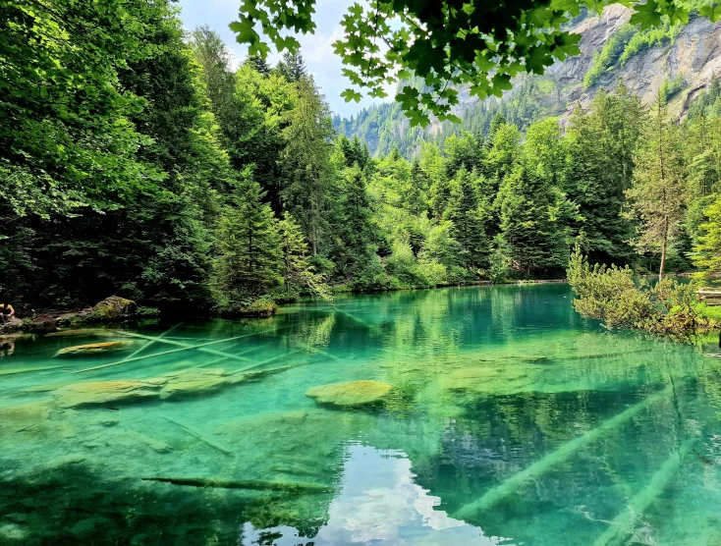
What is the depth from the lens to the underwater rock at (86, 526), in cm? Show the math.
Edges: (70, 532), (107, 520)
Physical size across the view ≈ 37.4 cm
Apparent size = √((107 − 70)² + (532 − 520)²) = 39 px
Focal length ≈ 400 px
Distance from the camera = focal length × physical size ÷ apparent size = 400 × 37.4 ÷ 39 = 383.6 cm
